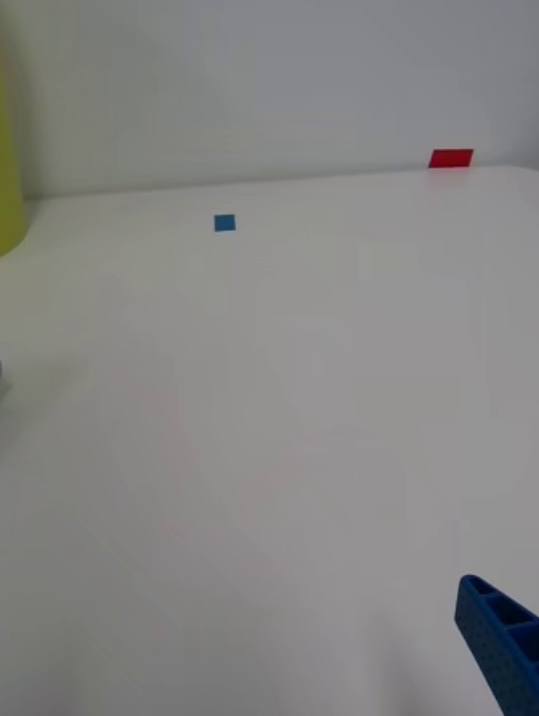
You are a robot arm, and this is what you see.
The point at (379, 447) is at a depth of 339mm.
The distance between the lens and the point at (69, 713) is 215mm.
In this image, the depth of the point at (172, 678) is roughly 228mm.
The point at (405, 8) lies at roughly 610mm from the camera.
The distance between the lens and the point at (358, 8) is 604mm.
From the viewpoint of this photo, the point at (400, 458) is 332mm away.
Judging by eye, the point at (344, 628) is 248mm from the camera.
